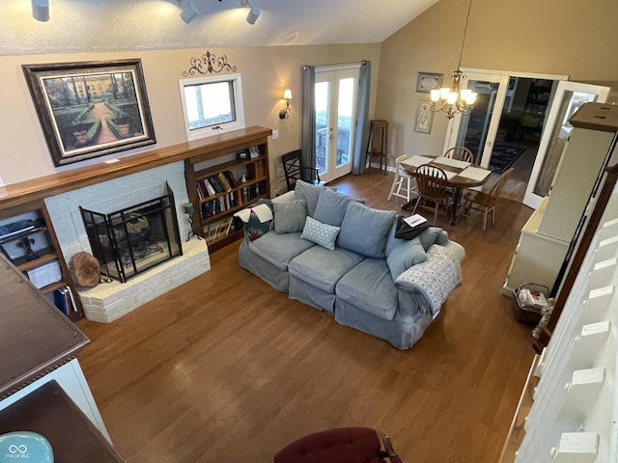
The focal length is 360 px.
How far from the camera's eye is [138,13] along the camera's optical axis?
2.98 metres

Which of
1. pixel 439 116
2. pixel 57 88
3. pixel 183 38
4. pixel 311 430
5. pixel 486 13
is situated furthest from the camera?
pixel 439 116

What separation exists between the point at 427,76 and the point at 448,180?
238 centimetres

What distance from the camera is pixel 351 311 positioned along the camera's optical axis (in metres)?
3.42

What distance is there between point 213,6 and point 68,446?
3515 millimetres

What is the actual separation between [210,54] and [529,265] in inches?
164

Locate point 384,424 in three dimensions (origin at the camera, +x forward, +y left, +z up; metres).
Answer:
(2.63, -0.55, -1.41)

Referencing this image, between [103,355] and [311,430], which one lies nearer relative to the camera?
[311,430]

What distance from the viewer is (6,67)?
2.79 m

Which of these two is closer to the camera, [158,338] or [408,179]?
[158,338]

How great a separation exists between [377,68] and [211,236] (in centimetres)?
449

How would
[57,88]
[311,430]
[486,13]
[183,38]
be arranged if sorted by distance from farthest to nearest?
[486,13] → [183,38] → [57,88] → [311,430]

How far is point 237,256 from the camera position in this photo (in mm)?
4617

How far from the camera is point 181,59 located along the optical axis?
3.91 m

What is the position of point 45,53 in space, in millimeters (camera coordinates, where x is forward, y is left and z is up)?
(2951, 2141, 1450)

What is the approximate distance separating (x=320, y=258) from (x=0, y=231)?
109 inches

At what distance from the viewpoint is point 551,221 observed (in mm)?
3361

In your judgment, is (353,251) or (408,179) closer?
(353,251)

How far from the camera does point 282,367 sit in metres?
3.08

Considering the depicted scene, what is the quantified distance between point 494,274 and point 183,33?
4250 mm

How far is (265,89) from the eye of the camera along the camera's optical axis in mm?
5012

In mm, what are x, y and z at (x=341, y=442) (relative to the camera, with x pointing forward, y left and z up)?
(1917, -171, -1115)

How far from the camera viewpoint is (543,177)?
5.57 meters
